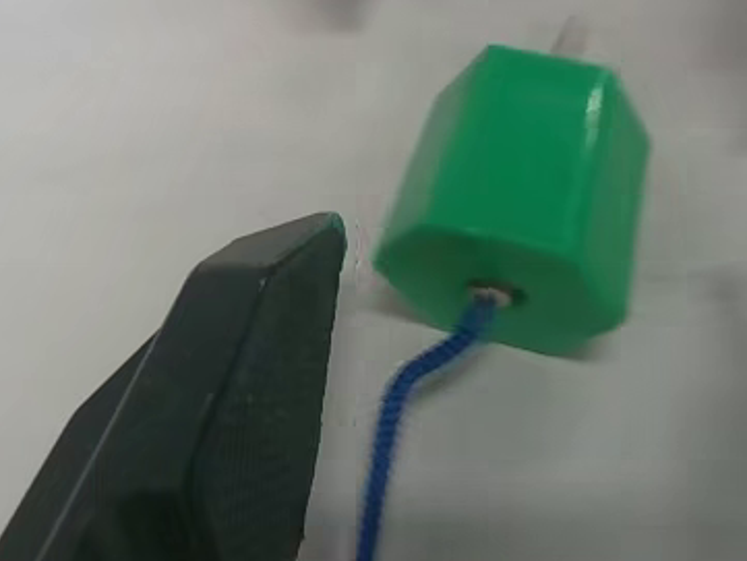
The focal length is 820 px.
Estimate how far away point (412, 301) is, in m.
0.103
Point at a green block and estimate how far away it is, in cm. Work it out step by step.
Location: (522, 187)
Endpoints: (407, 167), (636, 226)
Span in the image = √((636 − 407)² + (226 − 167)²) = 236 px
Physical span ≈ 2.9 cm
Depth = focal length × physical span ÷ span in the image = 820 × 2.9 ÷ 236 = 10.1 cm
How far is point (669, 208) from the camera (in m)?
0.118
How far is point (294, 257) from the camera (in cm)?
7.9
